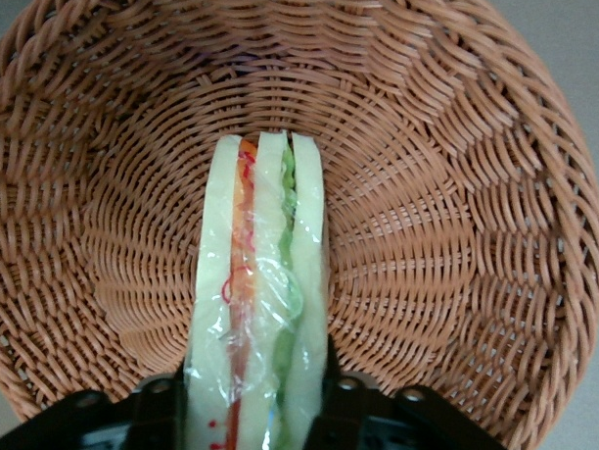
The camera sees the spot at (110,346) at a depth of 23.4 centimetres.
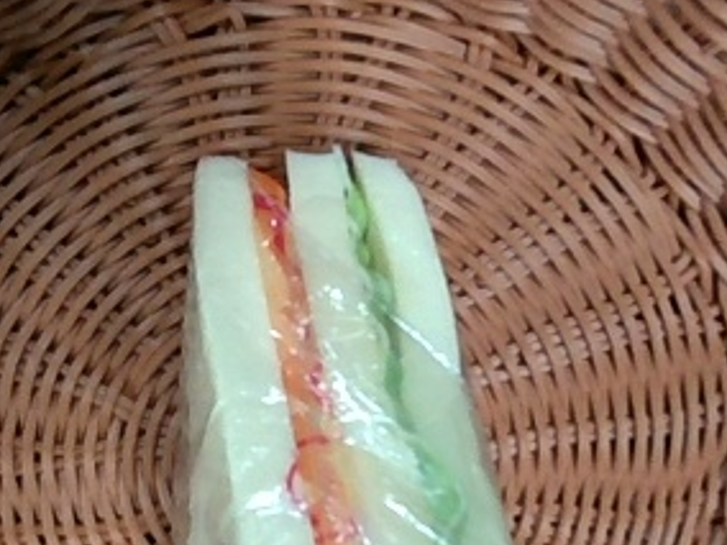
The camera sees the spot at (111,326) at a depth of 23.4 centimetres.
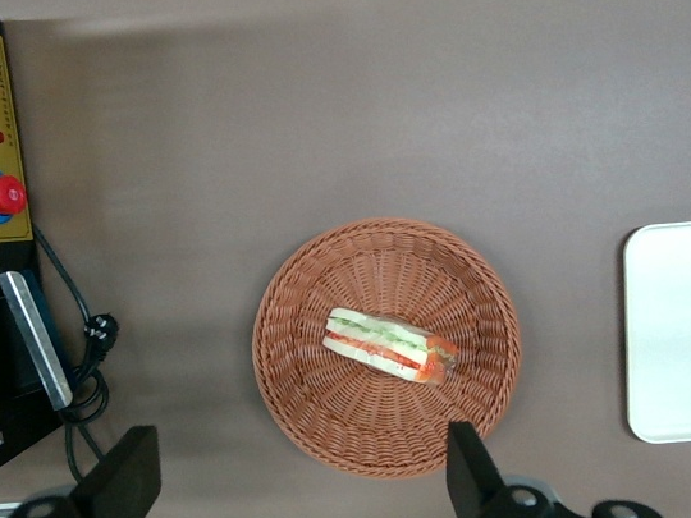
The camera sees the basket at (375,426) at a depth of 59.1 centimetres.
